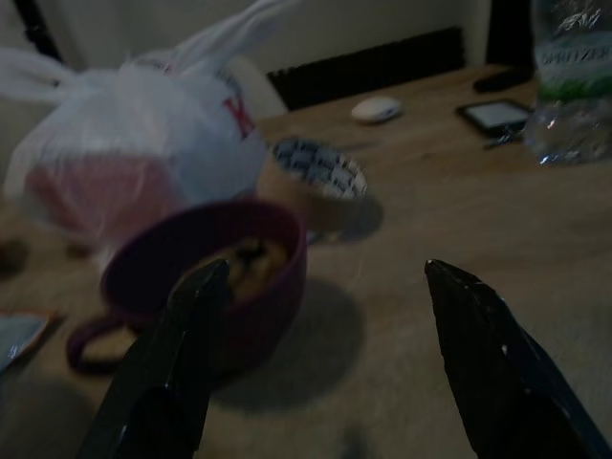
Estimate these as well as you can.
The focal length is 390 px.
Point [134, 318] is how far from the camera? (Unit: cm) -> 16.1 cm
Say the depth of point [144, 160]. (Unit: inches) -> 10.8 in
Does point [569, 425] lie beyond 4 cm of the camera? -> yes
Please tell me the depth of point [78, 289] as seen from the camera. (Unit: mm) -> 288 mm
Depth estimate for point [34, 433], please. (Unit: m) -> 0.190 m
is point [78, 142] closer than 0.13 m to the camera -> no
